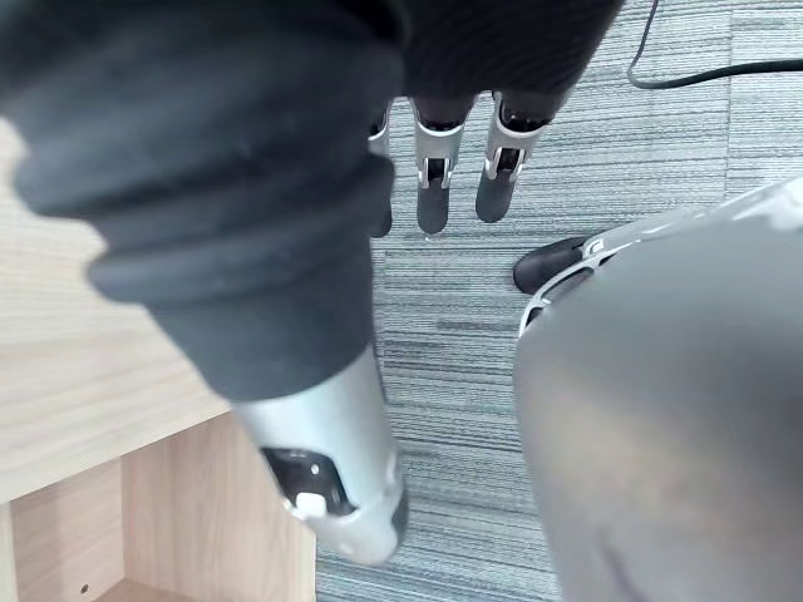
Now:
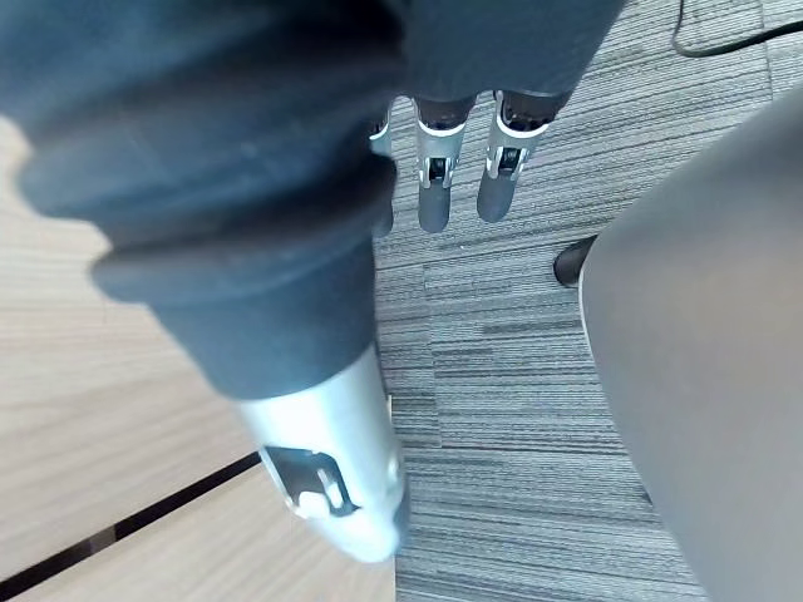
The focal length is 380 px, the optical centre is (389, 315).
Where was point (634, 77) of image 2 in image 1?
[609, 96]
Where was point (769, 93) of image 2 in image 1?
[726, 134]
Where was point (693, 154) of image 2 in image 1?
[651, 181]
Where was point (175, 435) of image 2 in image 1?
[92, 405]
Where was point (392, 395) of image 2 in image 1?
hidden
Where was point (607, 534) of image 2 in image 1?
[529, 529]
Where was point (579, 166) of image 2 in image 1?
[547, 175]
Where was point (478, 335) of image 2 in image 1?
[432, 329]
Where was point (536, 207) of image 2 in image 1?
hidden
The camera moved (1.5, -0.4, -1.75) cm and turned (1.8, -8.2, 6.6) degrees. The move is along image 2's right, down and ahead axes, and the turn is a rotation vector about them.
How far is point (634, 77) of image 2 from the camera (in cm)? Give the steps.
Same point in image 1: (609, 96)
Lens distortion: small
Without the rotation = (609, 96) rotated by (-1.8, 8.2, -6.6) degrees = (654, 63)
Shift in x = 654 − 634 = 20 px
Pixels from centre = 654 − 389 = 265 px
Depth = (focal length × move right − pixels from centre × move ahead) / shift = (380 × 1.5 − 265 × (-1.75)) / 20 = (570 − (-463.75)) / 20 = 1033.75 / 20 = 51.7 cm
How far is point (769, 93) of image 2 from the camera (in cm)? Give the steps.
Same point in image 1: (726, 134)
Lens distortion: too large to triangulate
Estimated depth ≈ 46.5 cm
